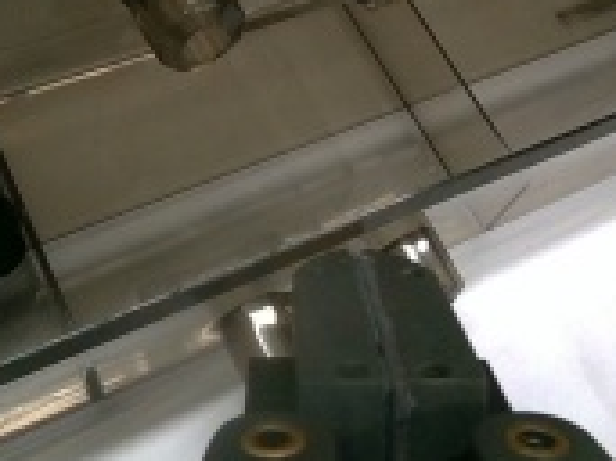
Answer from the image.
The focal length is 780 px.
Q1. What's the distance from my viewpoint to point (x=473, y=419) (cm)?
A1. 6.7 centimeters

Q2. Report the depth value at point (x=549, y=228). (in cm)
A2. 14.7 centimeters

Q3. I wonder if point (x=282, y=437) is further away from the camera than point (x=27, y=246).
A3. no

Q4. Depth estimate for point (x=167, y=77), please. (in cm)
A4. 14.4 centimeters

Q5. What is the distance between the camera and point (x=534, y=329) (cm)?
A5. 13.7 centimeters

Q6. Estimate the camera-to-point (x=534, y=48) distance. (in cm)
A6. 16.3 centimeters

